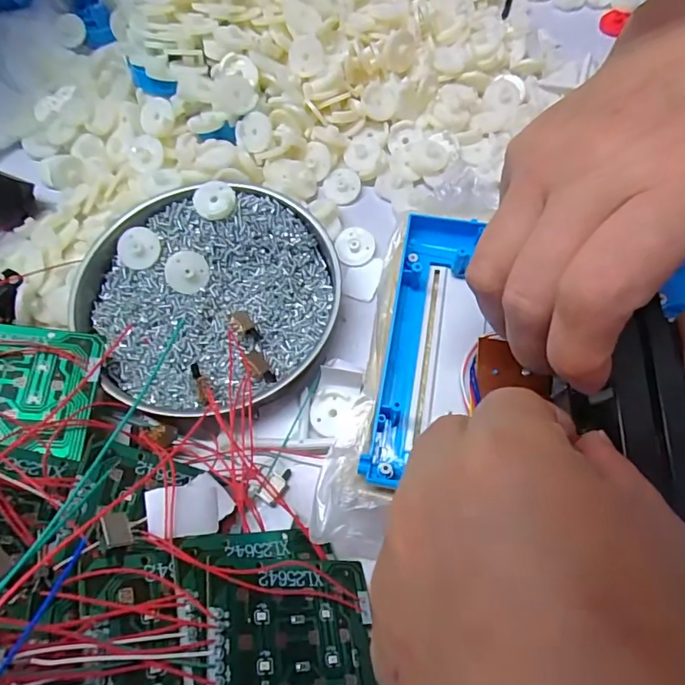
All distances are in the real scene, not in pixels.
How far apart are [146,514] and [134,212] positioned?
0.558 feet

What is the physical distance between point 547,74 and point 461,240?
6.97 inches

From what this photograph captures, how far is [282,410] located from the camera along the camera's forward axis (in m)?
0.243

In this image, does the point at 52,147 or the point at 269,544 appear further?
the point at 52,147

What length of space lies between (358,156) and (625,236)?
0.202m

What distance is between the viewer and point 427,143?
0.296 m

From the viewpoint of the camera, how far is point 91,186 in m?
0.296

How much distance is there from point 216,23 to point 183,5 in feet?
0.101

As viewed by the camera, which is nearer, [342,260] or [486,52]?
[342,260]

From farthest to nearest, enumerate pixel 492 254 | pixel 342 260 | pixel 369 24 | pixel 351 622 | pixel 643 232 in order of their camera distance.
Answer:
1. pixel 369 24
2. pixel 342 260
3. pixel 351 622
4. pixel 492 254
5. pixel 643 232

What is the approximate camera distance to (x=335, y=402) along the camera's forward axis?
9.46 inches

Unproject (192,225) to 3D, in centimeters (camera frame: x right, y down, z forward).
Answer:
(-8.5, -6.6, 27.5)

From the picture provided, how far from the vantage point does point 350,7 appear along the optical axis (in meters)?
0.319

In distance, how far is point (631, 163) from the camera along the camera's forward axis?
138 millimetres

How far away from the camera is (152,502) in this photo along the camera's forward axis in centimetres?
19.2

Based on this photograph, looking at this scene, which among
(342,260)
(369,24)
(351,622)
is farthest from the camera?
(369,24)

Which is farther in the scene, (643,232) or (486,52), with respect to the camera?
(486,52)

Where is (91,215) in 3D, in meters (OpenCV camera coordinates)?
(-0.152, -0.077, 0.295)

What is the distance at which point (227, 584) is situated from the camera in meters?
0.175

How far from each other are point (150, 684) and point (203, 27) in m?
0.340

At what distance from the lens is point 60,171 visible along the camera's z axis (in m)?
0.298

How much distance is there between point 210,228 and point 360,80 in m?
0.144

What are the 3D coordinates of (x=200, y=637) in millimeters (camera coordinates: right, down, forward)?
(-47, 97, 160)
